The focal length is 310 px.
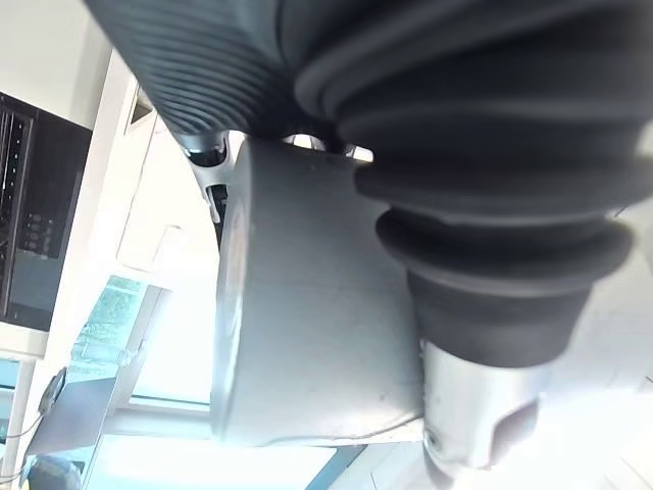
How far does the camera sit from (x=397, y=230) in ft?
0.22

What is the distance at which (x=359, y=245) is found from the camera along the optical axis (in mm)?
81

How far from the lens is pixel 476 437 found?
0.07 meters

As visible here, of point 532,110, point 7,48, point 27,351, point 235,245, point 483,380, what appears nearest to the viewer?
point 532,110

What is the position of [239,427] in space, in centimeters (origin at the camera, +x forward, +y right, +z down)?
(7.1, -2.2, 4.0)

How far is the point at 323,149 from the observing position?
9.2 centimetres

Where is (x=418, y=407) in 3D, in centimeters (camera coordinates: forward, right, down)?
(8.1, 2.2, 4.1)

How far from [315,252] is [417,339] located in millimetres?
37

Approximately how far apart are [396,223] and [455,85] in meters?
0.03

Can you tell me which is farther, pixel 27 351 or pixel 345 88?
pixel 27 351

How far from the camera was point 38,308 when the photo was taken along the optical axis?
741 millimetres

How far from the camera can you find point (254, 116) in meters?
0.09

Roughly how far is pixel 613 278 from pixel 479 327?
2.62 inches

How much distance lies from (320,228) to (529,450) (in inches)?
3.07

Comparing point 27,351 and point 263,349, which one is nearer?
point 263,349

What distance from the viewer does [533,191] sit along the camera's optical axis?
49mm

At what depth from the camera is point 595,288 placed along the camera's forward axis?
0.300ft

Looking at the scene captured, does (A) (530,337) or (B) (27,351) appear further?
(B) (27,351)

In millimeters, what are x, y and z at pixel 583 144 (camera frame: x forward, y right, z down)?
(49, 39, -17)

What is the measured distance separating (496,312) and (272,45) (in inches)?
2.81

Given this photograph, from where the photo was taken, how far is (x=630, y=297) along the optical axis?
9.9 cm

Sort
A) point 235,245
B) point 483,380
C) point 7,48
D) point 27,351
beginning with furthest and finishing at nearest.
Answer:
point 27,351 > point 7,48 > point 235,245 > point 483,380

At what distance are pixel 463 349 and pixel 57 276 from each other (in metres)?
0.91
